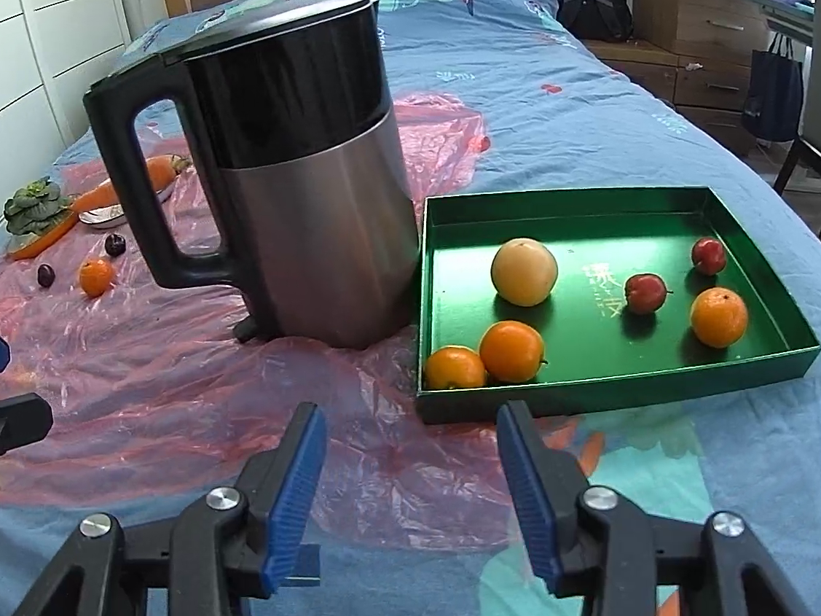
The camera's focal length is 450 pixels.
Operator: After swapping the positions of the red apple @ x=709, y=256 and the big yellow fruit @ x=523, y=272 in an editor, which side of the red apple @ x=709, y=256 is the big yellow fruit @ x=523, y=272 on, right or left?
Robot: right
Operator: Suppose wrapping paper unrolled sideways across the frame reached the large orange @ x=717, y=311 first and the big yellow fruit @ x=523, y=272 second. Which edge, right or left, did it start at?
Robot: right
Operator: If the large orange @ x=717, y=311 were shoved to the right across the picture, would it head toward the edge or the middle?
Robot: the edge
Operator: If this photo were printed on thin paper and viewed from the front, which side would the red apple @ x=709, y=256 be on, right or left?
Robot: right
